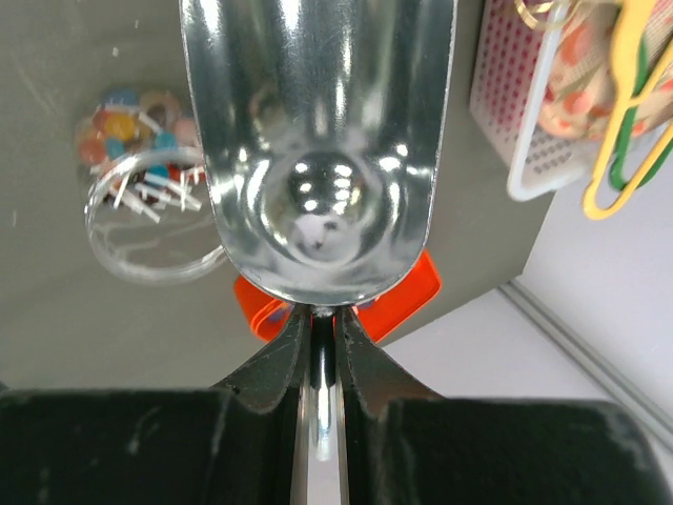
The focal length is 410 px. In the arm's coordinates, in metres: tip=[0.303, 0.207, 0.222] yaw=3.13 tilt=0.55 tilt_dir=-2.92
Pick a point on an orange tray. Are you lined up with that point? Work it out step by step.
Orange tray: pixel (395, 305)
Spot straight below the gripper: (190, 126)
Error right in the image ≈ 0.201 m
Error up in the image ≈ -0.290 m
Image right, in the arm's axes = (cos(yaw), sin(yaw)) = (cos(3.13), sin(3.13)) = (-1.000, 0.012)
Image up, in the arm's axes = (-sin(yaw), cos(yaw)) = (-0.012, -1.000)
Move = error right × image right + error up × image up = 0.201 × (-1.000, 0.012) + (-0.290) × (-0.012, -1.000) = (-0.198, 0.292) m
New position = tip + move = (0.303, 0.207) + (-0.198, 0.292) = (0.105, 0.499) m
Length of the move = √((-0.198)² + 0.292²) = 0.353 m
Lined up (within 0.02 m)? 0.353 ≥ 0.02, so no
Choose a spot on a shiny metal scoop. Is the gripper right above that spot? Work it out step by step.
Shiny metal scoop: pixel (319, 95)
Spot straight below the gripper: (190, 126)
Error right in the image ≈ 0.000 m
Error up in the image ≈ 0.077 m
Image right, in the arm's axes = (cos(yaw), sin(yaw)) = (cos(3.13), sin(3.13)) = (-1.000, 0.012)
Image up, in the arm's axes = (-sin(yaw), cos(yaw)) = (-0.012, -1.000)
Move = error right × image right + error up × image up = 0.000 × (-1.000, 0.012) + 0.077 × (-0.012, -1.000) = (-0.001, -0.077) m
New position = tip + move = (0.303, 0.207) + (-0.001, -0.077) = (0.302, 0.130) m
Length of the move = √((-0.001)² + (-0.077)²) = 0.077 m
Lined up (within 0.02 m)? 0.077 ≥ 0.02, so no
